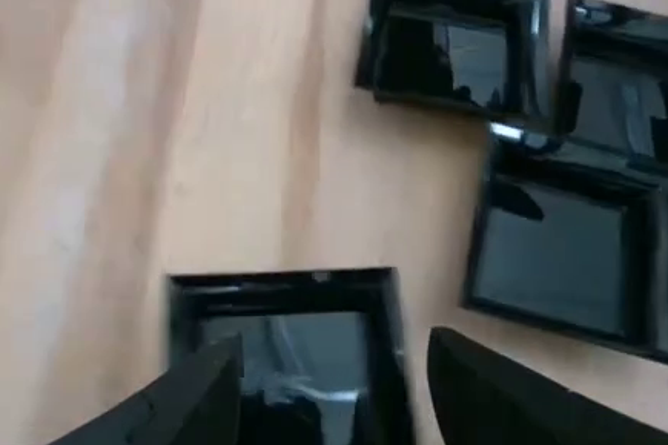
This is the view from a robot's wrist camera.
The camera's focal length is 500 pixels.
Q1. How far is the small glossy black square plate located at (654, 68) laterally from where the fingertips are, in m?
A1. 0.121m to the right

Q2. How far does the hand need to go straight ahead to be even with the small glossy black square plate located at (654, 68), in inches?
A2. Approximately 3.6in

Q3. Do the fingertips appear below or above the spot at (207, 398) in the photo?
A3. Above

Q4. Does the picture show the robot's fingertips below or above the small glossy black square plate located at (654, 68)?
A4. Below

